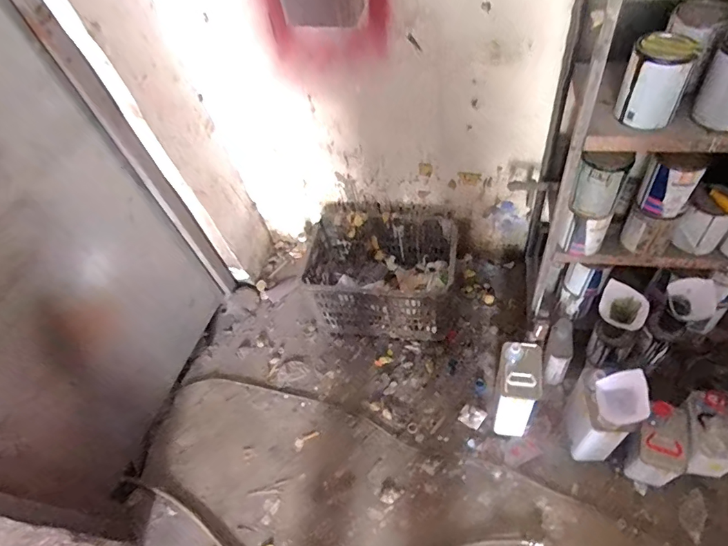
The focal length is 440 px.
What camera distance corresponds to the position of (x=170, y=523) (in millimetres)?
1300

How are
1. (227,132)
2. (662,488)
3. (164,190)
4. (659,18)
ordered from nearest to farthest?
1. (659,18)
2. (662,488)
3. (164,190)
4. (227,132)

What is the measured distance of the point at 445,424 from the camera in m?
1.346

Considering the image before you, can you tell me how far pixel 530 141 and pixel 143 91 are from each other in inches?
40.67

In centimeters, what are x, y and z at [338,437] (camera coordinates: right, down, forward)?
(-7.7, 51.8, 136.4)

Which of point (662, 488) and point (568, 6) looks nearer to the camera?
point (568, 6)

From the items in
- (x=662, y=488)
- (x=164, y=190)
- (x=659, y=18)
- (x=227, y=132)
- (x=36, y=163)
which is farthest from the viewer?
(x=227, y=132)

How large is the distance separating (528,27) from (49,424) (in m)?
1.443

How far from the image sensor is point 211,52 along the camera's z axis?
131.8cm

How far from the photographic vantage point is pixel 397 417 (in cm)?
138.1

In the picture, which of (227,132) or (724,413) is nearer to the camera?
(724,413)

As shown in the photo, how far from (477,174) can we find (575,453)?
890 mm

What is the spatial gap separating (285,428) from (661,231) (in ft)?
3.953

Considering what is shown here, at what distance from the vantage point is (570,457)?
1.236 m

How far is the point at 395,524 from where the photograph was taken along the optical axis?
1.179 meters

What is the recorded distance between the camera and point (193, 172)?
4.663ft

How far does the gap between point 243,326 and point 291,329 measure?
19.4cm

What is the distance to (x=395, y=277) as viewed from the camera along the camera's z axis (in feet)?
5.583

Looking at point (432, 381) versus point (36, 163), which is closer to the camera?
point (36, 163)

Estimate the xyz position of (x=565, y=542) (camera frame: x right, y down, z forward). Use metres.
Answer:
(0.540, 0.723, 1.101)

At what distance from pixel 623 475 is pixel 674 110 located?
38.60 inches

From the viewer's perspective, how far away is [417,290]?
66.01 inches

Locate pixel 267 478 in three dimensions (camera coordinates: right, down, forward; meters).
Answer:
(-0.290, 0.627, 1.334)
